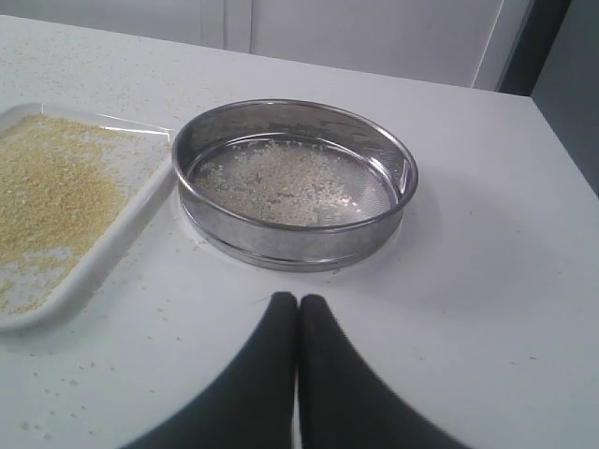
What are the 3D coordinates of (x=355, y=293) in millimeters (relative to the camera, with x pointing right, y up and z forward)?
(41, -64, 329)

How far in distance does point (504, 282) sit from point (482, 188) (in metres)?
0.132

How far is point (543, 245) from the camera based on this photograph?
39.5 cm

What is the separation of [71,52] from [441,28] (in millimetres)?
683

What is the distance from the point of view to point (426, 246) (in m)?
0.380

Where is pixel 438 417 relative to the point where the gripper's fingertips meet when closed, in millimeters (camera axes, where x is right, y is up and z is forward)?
(79, -87, 140)

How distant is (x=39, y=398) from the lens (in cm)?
24.7

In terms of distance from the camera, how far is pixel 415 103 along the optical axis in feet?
2.029

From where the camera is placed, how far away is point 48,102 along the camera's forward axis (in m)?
0.516

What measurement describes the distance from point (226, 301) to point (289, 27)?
2.606 ft

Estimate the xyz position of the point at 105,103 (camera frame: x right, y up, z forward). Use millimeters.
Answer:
(-222, 116, 535)

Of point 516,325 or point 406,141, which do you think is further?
point 406,141

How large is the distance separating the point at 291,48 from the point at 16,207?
29.39 inches

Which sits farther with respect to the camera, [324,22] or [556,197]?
[324,22]

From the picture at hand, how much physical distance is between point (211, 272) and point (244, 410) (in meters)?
0.272

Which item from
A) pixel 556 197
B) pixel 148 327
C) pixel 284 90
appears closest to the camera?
pixel 148 327

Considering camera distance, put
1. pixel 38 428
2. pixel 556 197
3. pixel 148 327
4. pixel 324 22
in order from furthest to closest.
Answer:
pixel 324 22 > pixel 556 197 > pixel 148 327 > pixel 38 428

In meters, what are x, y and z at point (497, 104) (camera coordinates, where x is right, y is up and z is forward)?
(0.275, 0.138, 0.642)

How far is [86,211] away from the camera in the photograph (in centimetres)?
37.2

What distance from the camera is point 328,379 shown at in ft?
0.254

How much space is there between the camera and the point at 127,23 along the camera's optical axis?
3.344 ft

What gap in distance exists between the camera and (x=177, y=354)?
277 mm

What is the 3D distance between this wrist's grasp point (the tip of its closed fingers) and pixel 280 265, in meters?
0.216

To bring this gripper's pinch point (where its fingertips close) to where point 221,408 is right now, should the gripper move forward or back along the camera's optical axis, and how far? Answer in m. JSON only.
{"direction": "back", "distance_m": 0.053}

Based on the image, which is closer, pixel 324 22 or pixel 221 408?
pixel 221 408

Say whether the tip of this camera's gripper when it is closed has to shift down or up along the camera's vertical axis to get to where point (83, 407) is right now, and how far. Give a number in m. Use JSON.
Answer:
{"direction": "down", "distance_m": 0.076}

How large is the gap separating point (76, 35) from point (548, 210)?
0.689m
